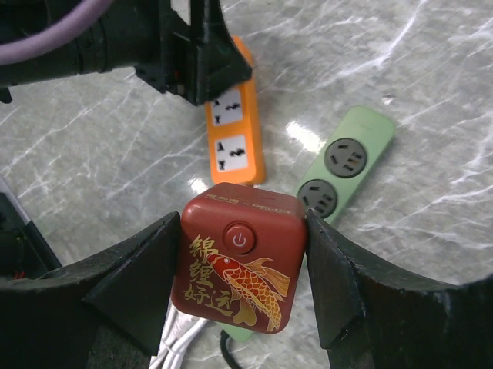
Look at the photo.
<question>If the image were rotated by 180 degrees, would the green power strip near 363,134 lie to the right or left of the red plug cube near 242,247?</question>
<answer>left</answer>
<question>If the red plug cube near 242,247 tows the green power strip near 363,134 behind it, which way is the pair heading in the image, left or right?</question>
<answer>left</answer>
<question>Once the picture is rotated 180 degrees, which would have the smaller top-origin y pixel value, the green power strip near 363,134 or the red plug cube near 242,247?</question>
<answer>the red plug cube</answer>
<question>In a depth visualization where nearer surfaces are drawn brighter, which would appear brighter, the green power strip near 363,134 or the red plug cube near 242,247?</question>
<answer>the red plug cube</answer>
